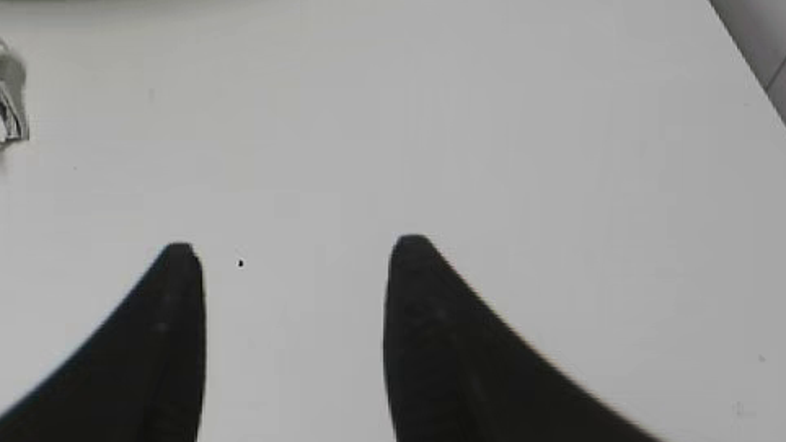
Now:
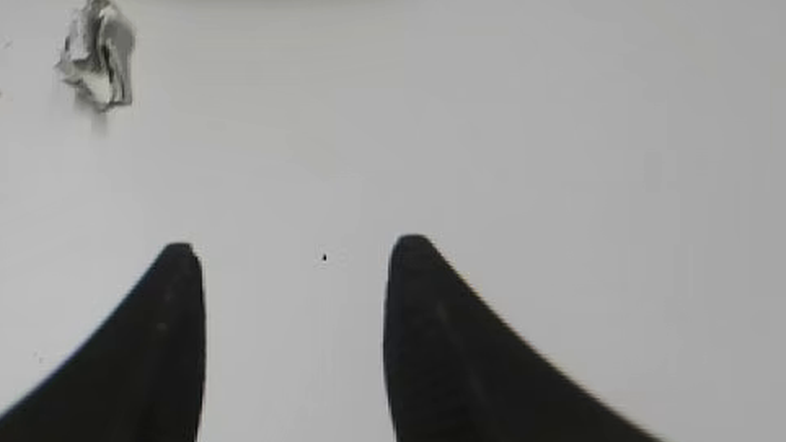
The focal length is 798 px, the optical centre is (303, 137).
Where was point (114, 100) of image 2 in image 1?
[10, 137]
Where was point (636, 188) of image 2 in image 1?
[542, 150]
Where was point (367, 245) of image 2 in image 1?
[285, 247]
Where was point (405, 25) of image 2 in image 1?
[301, 20]
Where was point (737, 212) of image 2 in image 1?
[641, 160]
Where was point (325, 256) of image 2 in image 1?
[241, 262]
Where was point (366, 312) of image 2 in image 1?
[290, 314]
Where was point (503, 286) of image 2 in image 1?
hidden
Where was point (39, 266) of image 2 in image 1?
out of view
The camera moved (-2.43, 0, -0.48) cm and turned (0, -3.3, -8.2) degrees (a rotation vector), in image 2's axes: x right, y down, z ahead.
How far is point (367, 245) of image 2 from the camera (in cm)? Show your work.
Same point in image 1: (285, 247)
Lens distortion: small
Without the rotation = (285, 247) rotated by (0, 3.3, 8.2) degrees = (315, 247)
Disparity in x = 315 - 367 = -52 px
Pixels from centre = 315 - 303 = 12 px
Depth = (focal length × move right - pixels from centre × move ahead) / disparity = (798 × (-2.43) - 12 × (-0.48)) / (-52) = (-1939.14 - (-5.76)) / (-52) = -1933.38 / (-52) = 37.2 cm
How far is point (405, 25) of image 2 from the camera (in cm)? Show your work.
Same point in image 1: (301, 20)
Lens distortion: small
Without the rotation = (301, 20) rotated by (0, 3.3, 8.2) degrees = (364, 24)
Disparity in x = 364 - 405 = -41 px
Pixels from centre = 364 - 303 = 61 px
Depth = (focal length × move right - pixels from centre × move ahead) / disparity = (798 × (-2.43) - 61 × (-0.48)) / (-41) = (-1939.14 - (-29.28)) / (-41) = -1909.86 / (-41) = 46.6 cm
